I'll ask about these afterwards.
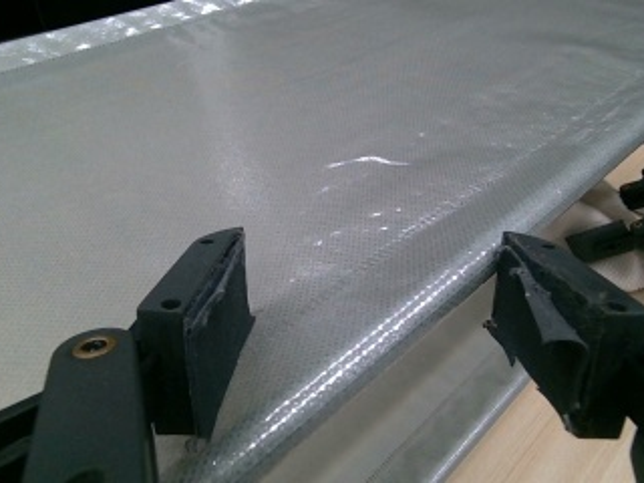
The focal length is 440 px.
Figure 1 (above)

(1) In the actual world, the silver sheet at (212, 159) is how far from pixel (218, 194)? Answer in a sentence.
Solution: It's about 28 millimeters.
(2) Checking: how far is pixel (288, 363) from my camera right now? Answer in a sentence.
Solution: I'd say 93 millimeters.
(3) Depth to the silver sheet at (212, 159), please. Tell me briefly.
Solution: Roughly 215 millimeters.
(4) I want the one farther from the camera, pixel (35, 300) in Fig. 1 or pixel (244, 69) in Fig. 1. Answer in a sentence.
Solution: Pixel (244, 69) in Fig. 1 is deeper.
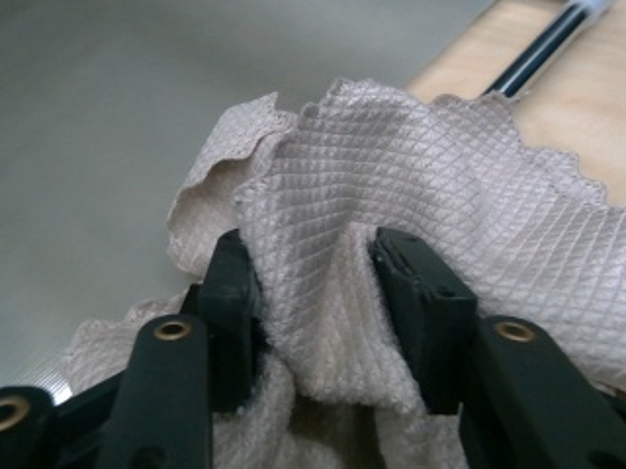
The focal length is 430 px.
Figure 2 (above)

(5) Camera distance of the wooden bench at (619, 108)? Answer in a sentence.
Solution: The camera is 146 millimeters from the wooden bench at (619, 108).
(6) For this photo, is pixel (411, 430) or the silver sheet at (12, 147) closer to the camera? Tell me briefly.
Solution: Looks like pixel (411, 430).
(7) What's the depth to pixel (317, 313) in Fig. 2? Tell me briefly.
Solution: Looks like 89 millimeters.
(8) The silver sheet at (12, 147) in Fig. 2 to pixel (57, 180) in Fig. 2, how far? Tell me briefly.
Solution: Straight line: 31 millimeters.
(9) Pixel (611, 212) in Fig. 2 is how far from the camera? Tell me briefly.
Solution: Looks like 101 millimeters.
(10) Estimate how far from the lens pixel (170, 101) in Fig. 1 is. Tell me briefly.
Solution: 263 millimeters, roughly.
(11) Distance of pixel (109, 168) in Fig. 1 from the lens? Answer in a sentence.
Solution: Pixel (109, 168) in Fig. 1 sits about 218 millimeters away.
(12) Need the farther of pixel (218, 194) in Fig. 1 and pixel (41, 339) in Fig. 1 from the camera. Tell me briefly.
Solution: Farther: pixel (218, 194) in Fig. 1
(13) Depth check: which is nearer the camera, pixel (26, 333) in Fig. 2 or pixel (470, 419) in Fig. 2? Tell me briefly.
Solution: Pixel (470, 419) in Fig. 2, it seems.
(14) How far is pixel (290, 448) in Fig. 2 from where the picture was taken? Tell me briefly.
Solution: Close to 83 millimeters.
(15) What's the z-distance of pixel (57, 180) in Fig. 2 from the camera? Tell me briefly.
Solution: About 144 millimeters from the camera.
